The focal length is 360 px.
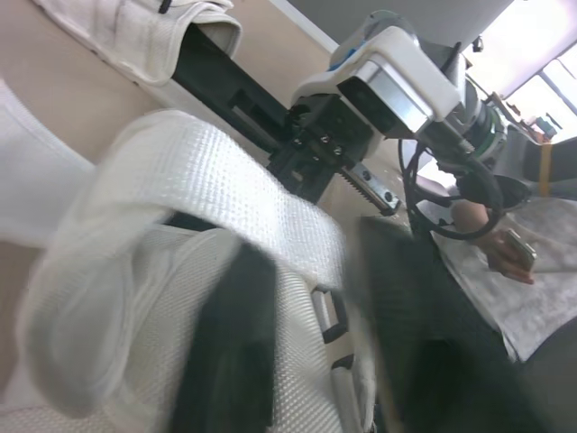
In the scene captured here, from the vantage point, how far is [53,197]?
153 millimetres

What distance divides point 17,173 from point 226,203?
136 mm

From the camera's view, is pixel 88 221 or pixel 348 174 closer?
pixel 88 221

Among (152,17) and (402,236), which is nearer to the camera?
(402,236)

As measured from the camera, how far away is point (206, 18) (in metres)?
0.253

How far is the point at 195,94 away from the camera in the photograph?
0.809ft

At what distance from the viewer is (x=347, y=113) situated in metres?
0.205

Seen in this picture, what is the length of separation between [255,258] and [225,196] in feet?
0.044

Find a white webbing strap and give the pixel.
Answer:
(225, 171)

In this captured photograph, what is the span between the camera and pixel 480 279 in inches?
35.91

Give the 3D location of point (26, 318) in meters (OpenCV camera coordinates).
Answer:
(-0.056, 0.021, 0.074)

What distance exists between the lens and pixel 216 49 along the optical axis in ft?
0.892

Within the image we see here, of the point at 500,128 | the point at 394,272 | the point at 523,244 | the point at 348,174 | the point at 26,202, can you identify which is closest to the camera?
the point at 394,272

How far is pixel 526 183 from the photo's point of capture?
33.8 centimetres

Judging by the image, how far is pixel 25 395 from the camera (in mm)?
100

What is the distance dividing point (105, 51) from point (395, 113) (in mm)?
210

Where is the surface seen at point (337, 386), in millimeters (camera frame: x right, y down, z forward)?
(12, 43, 91)

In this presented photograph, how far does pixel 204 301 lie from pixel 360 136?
166mm
